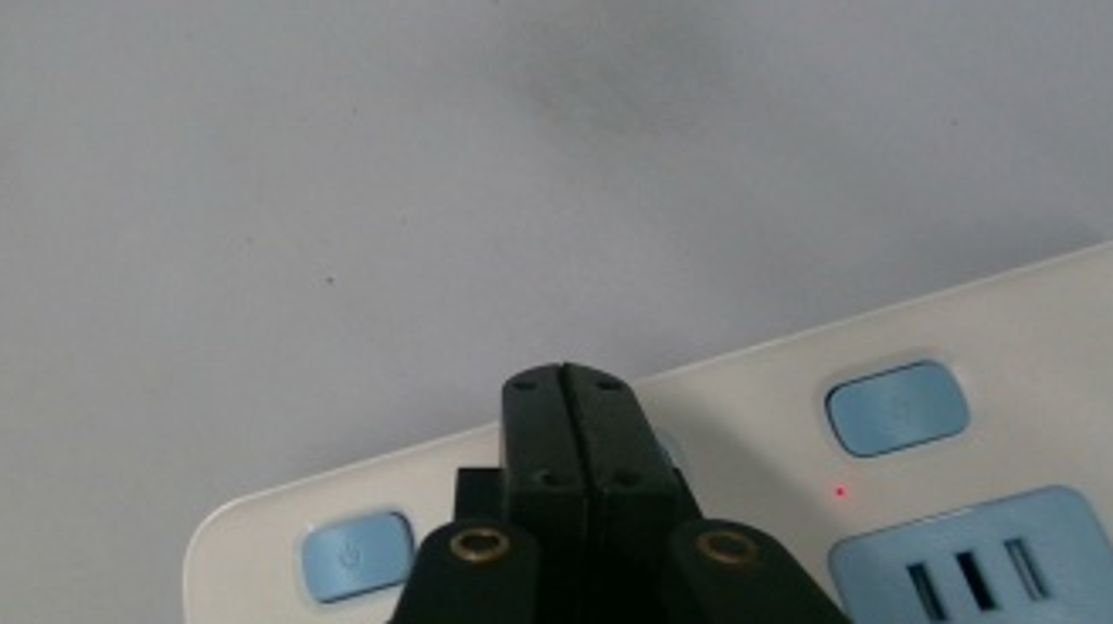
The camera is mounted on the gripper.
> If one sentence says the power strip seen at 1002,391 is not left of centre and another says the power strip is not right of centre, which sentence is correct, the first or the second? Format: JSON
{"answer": "the first"}
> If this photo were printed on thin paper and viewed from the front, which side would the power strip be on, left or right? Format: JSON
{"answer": "right"}
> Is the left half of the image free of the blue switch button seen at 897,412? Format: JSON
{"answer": "yes"}
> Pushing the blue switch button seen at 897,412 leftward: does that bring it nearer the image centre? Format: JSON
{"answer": "yes"}
